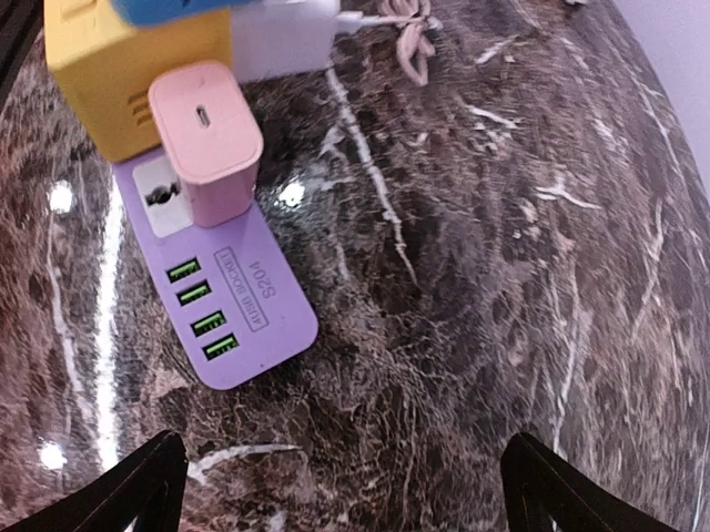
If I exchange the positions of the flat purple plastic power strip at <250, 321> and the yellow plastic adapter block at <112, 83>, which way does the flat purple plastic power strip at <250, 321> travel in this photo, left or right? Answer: left
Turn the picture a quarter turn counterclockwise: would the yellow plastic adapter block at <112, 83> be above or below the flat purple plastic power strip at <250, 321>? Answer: below
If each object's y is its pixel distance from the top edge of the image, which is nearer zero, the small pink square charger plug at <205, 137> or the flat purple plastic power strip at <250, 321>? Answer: the small pink square charger plug
